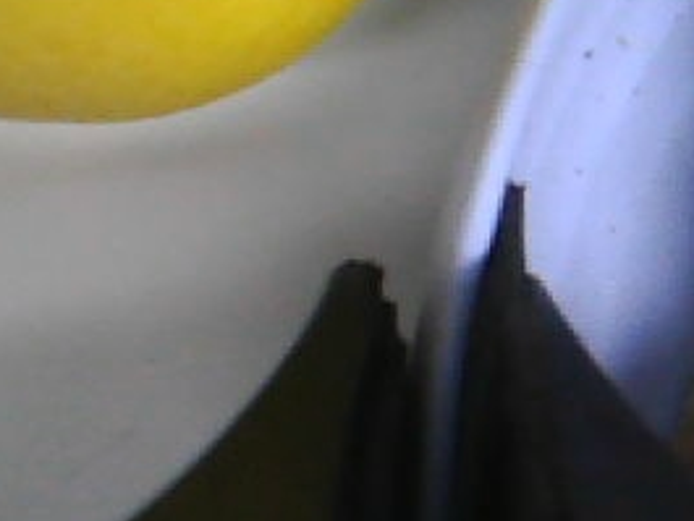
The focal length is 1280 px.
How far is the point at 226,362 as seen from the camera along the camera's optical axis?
0.160m

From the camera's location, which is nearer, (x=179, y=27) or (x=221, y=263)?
(x=179, y=27)

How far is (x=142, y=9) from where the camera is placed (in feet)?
0.349

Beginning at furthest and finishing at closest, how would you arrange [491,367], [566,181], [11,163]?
[566,181]
[11,163]
[491,367]

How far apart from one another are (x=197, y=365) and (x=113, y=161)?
26mm

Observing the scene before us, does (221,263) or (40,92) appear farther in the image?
(221,263)

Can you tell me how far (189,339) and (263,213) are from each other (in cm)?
1.8

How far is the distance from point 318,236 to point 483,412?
0.064m

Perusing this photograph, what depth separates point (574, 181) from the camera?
172 mm

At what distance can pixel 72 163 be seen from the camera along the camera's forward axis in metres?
0.152

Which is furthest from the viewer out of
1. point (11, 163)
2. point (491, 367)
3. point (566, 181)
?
point (566, 181)

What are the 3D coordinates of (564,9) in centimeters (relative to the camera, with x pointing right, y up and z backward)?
(2.1, 2.5, -12.4)

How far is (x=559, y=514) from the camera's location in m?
0.081

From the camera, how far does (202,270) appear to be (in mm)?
159

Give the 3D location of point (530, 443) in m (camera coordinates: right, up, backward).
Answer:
(0.013, -0.012, -0.090)

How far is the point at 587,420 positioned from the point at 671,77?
3.90 inches

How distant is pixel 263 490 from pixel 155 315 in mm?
76

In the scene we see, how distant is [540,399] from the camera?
0.311ft

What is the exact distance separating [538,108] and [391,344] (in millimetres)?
59

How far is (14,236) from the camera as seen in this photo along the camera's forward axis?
0.149 meters

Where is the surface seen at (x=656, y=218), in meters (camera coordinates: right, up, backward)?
(0.044, 0.006, -0.181)

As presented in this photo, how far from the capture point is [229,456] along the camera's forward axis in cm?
8.9

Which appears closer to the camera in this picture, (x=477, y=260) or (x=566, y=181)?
(x=477, y=260)
